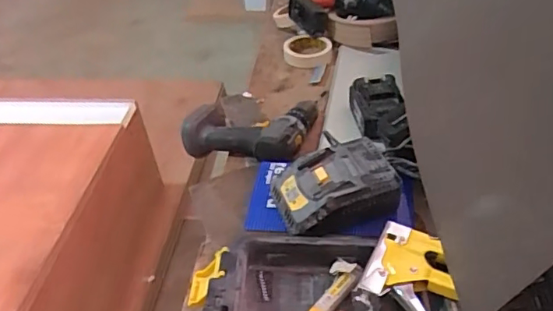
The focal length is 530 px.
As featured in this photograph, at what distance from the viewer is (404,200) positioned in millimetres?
717

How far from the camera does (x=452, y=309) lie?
55.4cm

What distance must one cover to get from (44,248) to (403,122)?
2.930ft

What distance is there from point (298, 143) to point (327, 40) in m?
0.33

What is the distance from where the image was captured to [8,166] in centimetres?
148.3

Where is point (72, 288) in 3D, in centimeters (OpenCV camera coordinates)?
(-57.0, 37.4, 155.2)

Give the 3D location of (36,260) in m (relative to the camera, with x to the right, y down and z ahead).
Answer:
(-0.513, 0.229, 1.204)

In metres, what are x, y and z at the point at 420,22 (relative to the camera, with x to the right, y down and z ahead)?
(0.274, -0.251, 1.001)

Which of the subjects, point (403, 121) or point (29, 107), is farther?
point (29, 107)

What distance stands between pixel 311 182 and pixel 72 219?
0.84 meters

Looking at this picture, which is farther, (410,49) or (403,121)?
(410,49)

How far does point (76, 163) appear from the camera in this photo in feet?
4.69

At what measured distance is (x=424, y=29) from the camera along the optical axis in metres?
1.01

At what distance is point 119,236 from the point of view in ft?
5.28

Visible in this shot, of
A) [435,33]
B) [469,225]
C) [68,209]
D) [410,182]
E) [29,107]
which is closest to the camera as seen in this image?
[469,225]

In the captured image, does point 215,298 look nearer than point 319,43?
Yes

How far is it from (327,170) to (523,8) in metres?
0.58

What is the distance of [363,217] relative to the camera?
2.111ft

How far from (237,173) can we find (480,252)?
1.341 feet

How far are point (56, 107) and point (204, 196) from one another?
1.03 metres

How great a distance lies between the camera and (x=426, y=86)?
3.458ft

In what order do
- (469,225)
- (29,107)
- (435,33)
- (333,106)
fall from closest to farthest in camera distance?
(469,225), (333,106), (435,33), (29,107)

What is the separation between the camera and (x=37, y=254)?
4.039 feet
